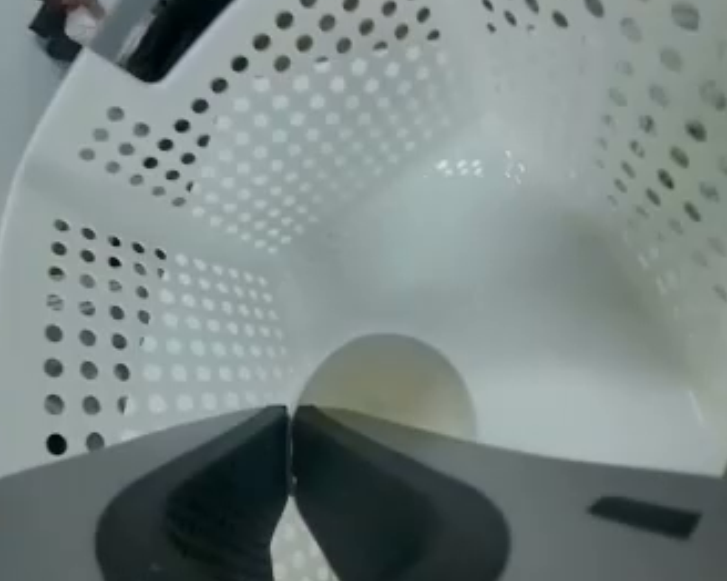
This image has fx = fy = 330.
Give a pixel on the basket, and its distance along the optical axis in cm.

(229, 125), 16.2 cm

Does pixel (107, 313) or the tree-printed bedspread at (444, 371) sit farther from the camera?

I can't spot any tree-printed bedspread.

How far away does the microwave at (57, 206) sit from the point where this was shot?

I don't see any microwave in this image.

